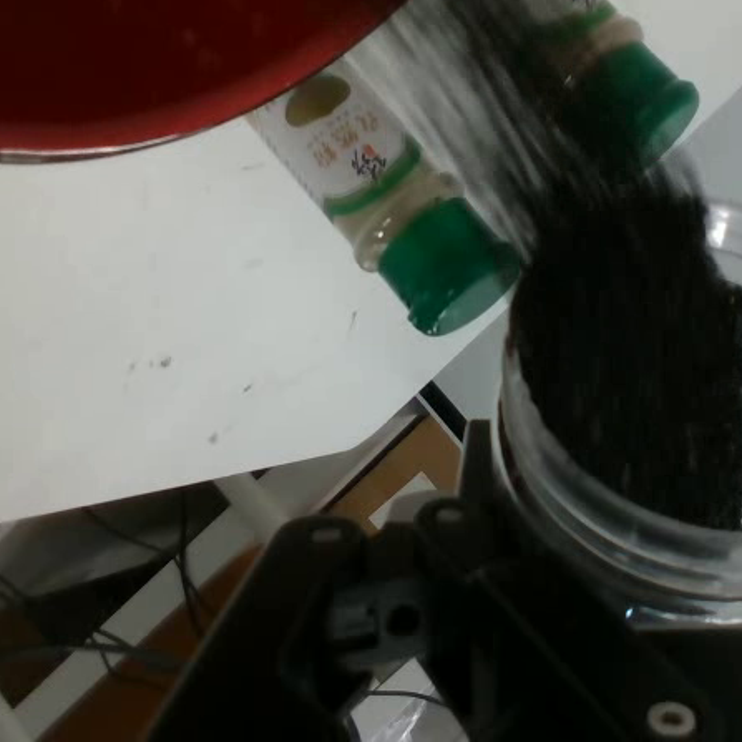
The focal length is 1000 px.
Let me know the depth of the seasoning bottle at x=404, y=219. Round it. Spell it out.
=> twenty-eight centimetres
